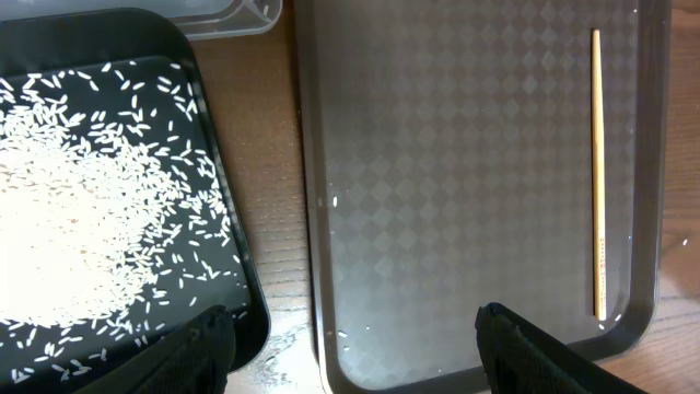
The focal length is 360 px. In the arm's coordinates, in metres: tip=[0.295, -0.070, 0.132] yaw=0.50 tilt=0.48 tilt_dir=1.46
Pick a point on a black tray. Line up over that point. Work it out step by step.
Black tray: at (445, 82)
Spot straight below the gripper: (288, 233)
Offset right in the picture ≈ 0.109 m
Offset up in the picture ≈ 0.105 m
Picture right, in the arm's axes = (cos(yaw), sin(yaw)) = (cos(0.50), sin(0.50)) = (0.878, 0.479)
Picture up, in the arm's axes = (-sin(yaw), cos(yaw)) = (-0.479, 0.878)
Move = offset right × picture right + offset up × picture up = 0.109 × (0.878, 0.479) + 0.105 × (-0.479, 0.878) = (0.045, 0.144) m
Target = tip + move = (0.295, -0.070) + (0.045, 0.144) = (0.340, 0.074) m
Length of the move = √(0.045² + 0.144²) = 0.151 m
Lined up already (within 0.02 m)? 0.151 ≥ 0.02, so no
